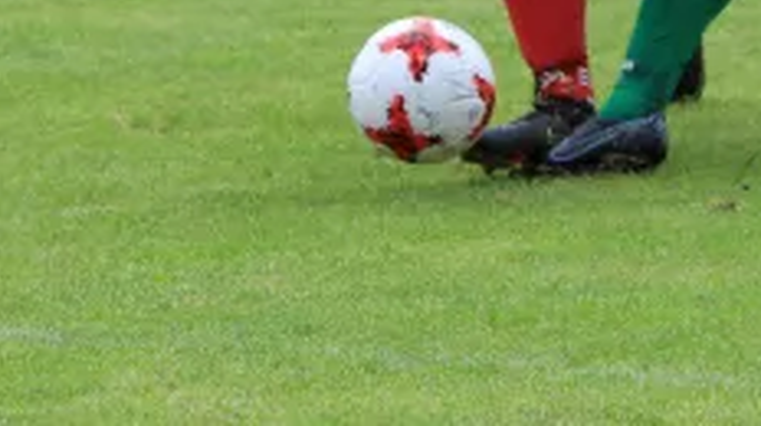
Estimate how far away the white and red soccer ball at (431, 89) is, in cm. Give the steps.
Opposite edges: (347, 90), (497, 90)
True span ≈ 31.2 cm
Span in the image = 497 − 347 = 150 px
Focal length ≈ 7270 px
Depth = focal length × true span / span in the image = 7270 × 31.2 / 150 = 1512.2 cm
